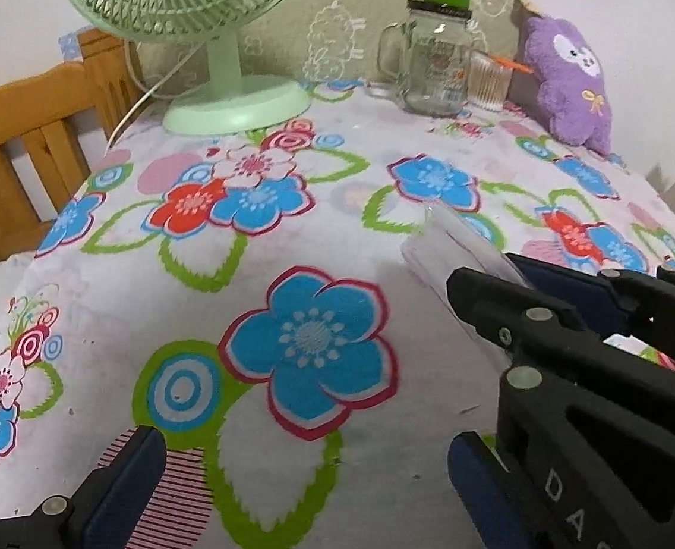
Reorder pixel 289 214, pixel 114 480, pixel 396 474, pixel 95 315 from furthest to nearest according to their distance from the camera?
pixel 289 214, pixel 95 315, pixel 396 474, pixel 114 480

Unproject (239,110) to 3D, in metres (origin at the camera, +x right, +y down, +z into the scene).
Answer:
(-0.095, -0.171, 0.339)

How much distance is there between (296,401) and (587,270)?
22.2 cm

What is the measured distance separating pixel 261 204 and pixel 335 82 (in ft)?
1.051

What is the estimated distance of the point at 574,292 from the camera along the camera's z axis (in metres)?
0.098

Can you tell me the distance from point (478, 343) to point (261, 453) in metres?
0.117

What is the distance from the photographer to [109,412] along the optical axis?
137 mm

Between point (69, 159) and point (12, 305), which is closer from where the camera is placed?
point (12, 305)

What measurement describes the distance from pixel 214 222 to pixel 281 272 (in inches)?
2.71

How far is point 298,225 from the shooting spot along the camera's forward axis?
233 mm

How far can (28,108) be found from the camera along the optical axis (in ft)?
1.206

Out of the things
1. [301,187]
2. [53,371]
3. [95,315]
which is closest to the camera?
[53,371]

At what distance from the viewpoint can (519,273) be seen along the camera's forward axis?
0.397 feet

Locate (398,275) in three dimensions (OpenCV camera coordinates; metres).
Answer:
(0.034, 0.000, 0.205)

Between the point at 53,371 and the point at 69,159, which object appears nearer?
the point at 53,371

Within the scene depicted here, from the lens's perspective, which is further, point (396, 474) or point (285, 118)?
point (285, 118)

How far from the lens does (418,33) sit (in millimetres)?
328

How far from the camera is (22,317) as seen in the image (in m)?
0.172

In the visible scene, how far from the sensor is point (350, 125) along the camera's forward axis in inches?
13.91

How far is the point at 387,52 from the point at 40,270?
47.3 centimetres

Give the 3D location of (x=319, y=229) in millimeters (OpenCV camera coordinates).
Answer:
(-11, -29, 231)

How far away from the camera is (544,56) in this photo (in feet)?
1.243

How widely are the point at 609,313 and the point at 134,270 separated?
23.8 cm
